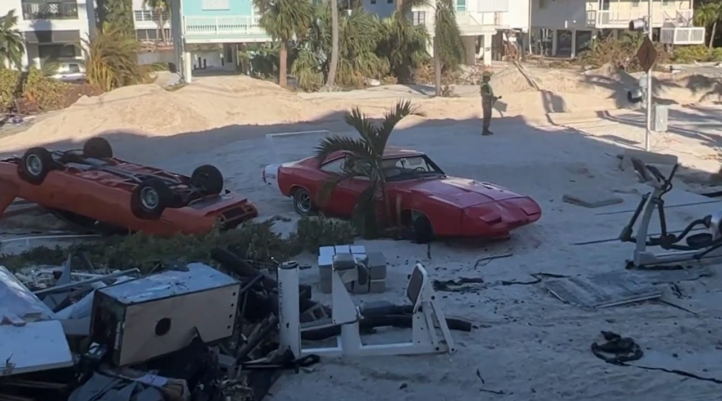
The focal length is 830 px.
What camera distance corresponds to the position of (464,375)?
6.22 metres

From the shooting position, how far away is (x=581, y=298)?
7849 mm

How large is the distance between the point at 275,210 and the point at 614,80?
20.3 metres

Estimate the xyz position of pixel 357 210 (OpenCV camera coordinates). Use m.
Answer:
(-0.04, 0.13, 10.30)

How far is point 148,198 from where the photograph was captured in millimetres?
10969

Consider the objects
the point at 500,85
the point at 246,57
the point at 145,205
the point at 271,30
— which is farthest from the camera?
the point at 246,57

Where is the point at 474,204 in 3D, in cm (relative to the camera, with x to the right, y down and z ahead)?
(134, 4, 968)

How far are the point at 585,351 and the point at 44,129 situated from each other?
60.4ft

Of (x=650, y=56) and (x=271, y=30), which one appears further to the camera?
(x=271, y=30)

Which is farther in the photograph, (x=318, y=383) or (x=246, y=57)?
(x=246, y=57)

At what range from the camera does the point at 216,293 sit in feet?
19.4

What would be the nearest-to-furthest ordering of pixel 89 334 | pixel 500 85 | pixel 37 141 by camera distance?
pixel 89 334 → pixel 37 141 → pixel 500 85

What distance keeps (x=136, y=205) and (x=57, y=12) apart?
90.1 feet

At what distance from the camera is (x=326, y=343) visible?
268 inches

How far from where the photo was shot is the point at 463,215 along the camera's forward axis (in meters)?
9.52

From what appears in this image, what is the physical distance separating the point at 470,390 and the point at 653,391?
132 cm

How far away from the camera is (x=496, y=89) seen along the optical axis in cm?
2805

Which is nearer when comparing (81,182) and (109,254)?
(109,254)

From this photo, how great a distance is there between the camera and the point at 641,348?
6.74 meters

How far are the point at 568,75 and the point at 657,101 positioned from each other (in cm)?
814

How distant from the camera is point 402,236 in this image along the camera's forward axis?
10189 mm

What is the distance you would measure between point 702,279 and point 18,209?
10.2 metres

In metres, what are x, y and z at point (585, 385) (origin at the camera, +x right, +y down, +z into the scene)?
(1.64, 1.35, 6.04)
